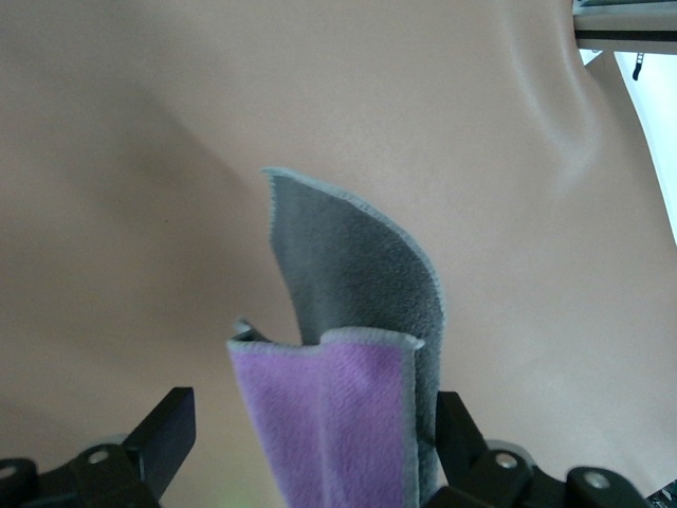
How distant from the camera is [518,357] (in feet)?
2.143

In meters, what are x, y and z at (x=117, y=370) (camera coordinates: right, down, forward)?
(-0.272, 0.137, 0.495)

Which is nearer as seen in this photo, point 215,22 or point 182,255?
point 215,22

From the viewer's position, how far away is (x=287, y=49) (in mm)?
376

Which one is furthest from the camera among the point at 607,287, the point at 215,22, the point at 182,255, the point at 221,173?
the point at 607,287

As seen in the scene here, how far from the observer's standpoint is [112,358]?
0.485 meters

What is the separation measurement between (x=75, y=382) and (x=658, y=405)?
103.3 centimetres

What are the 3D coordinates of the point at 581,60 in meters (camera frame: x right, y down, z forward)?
(0.260, -0.215, 0.441)

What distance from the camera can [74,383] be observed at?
0.489 metres

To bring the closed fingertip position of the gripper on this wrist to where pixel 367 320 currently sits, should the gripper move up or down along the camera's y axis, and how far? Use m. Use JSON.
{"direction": "up", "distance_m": 0.036}

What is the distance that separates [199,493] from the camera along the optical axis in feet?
2.055

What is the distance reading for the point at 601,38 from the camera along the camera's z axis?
40.4 centimetres

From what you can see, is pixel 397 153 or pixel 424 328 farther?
pixel 397 153

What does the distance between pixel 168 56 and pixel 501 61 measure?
1.076ft

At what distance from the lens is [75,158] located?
378mm

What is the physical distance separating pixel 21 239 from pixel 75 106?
0.482 ft

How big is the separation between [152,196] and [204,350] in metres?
0.204

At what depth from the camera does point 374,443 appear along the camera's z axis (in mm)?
157

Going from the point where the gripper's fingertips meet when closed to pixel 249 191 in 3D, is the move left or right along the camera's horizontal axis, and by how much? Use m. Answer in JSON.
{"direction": "left", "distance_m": 0.087}

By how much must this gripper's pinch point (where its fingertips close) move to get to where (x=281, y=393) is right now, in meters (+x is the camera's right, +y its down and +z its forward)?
(-0.016, -0.004, 0.013)

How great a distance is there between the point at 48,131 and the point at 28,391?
313 mm

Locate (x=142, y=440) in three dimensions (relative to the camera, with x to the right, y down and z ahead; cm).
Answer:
(-5.6, 5.1, 11.5)

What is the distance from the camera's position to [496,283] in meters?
0.569

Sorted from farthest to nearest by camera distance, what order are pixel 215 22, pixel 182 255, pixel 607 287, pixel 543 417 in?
pixel 543 417 → pixel 607 287 → pixel 182 255 → pixel 215 22

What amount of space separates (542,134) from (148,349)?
1.745ft

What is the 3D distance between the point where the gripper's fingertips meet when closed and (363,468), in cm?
2.8

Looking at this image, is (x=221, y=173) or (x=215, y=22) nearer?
(x=215, y=22)
